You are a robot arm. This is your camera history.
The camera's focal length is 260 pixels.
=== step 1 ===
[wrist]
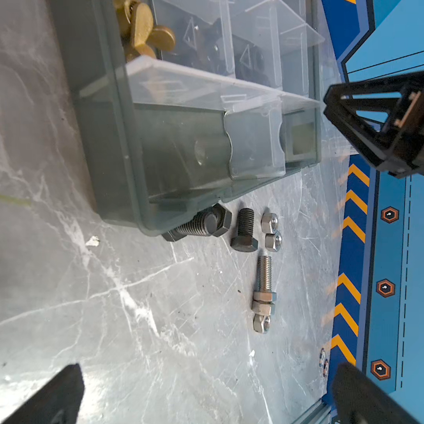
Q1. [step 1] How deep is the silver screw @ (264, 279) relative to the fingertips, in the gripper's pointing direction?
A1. Roughly 7.4 in

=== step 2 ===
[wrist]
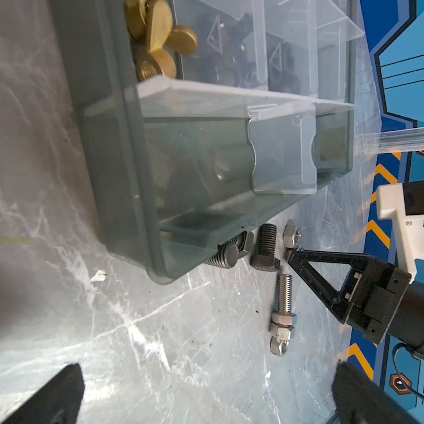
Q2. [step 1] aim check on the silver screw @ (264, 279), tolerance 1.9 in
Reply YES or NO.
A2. NO

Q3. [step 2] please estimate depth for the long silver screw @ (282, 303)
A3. Roughly 11.3 in

